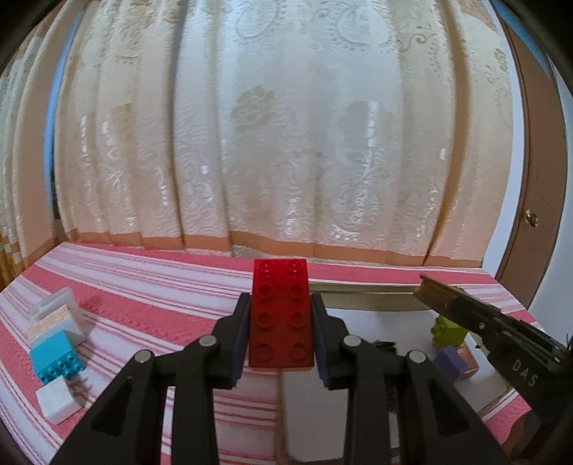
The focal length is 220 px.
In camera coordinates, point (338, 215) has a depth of 381mm.
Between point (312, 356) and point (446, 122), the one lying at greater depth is point (446, 122).
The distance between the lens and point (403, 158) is 342mm.
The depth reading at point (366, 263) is 421mm.
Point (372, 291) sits 265mm from the camera.
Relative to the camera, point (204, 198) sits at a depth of 343mm.
